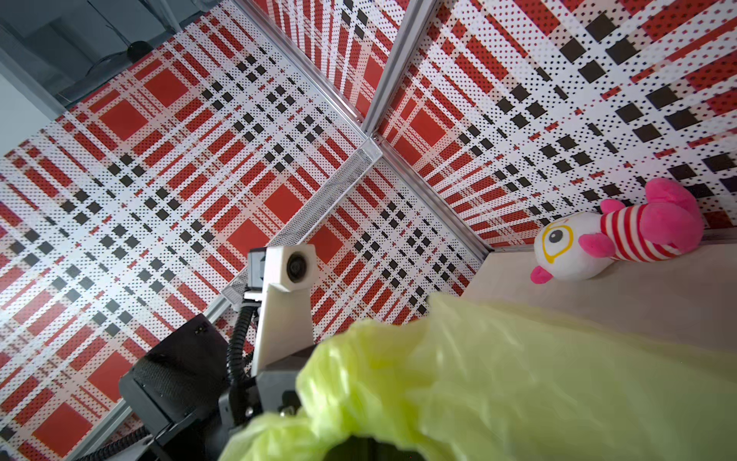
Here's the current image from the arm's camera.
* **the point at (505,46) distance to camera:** 35.1 centimeters.
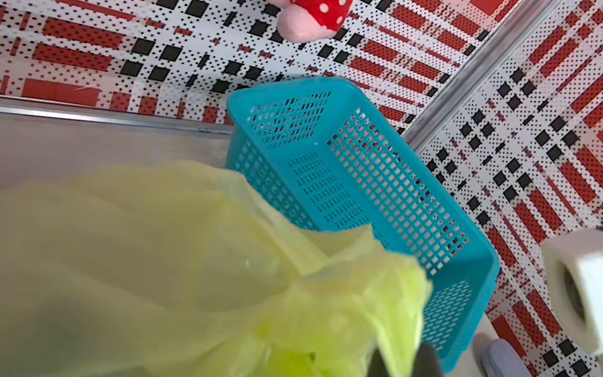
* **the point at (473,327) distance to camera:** 47.9 centimeters.
